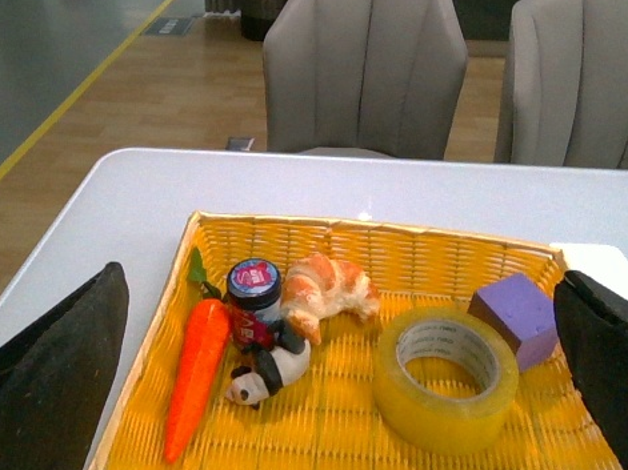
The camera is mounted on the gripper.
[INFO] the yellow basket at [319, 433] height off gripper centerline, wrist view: Down: 319 mm
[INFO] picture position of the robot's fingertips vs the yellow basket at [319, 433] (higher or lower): Higher
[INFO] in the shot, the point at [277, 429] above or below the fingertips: Below
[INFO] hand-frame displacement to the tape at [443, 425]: Right: 105 mm, down: 284 mm and forward: 165 mm
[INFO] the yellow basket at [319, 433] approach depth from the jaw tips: 183 mm
